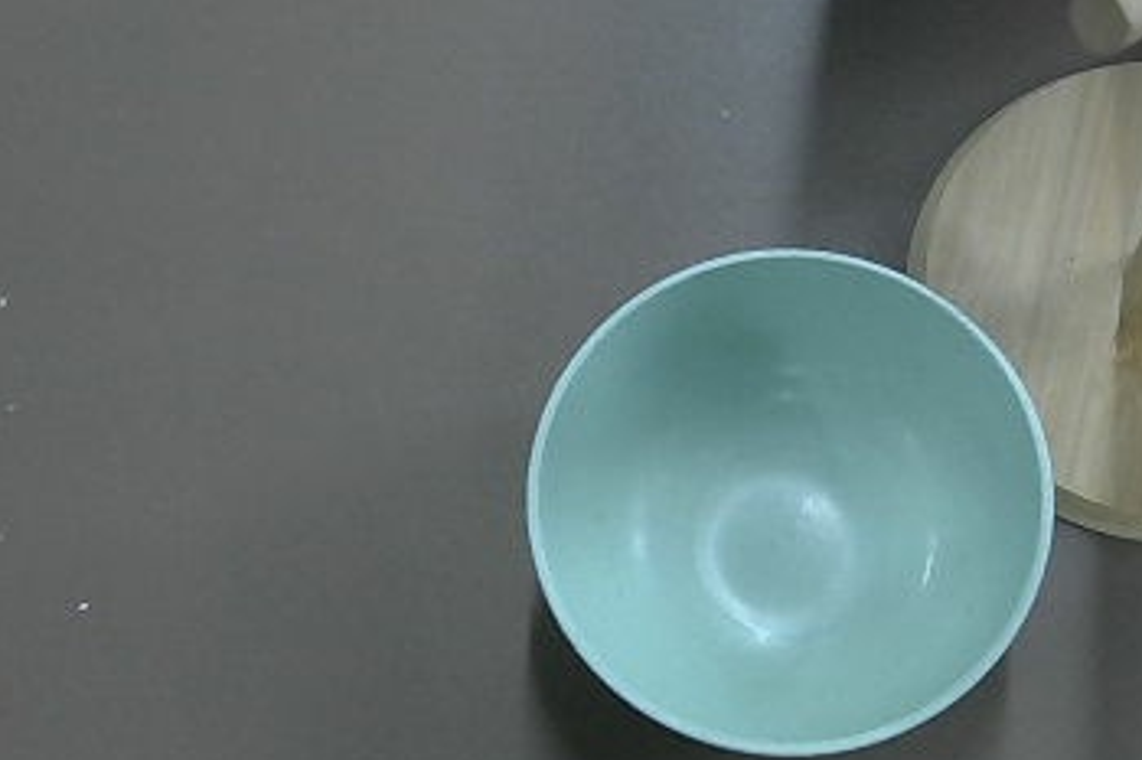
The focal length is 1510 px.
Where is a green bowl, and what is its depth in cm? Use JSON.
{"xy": [791, 494], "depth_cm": 43.6}
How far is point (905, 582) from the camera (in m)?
0.42
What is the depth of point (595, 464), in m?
0.41
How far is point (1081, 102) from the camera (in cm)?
46.8
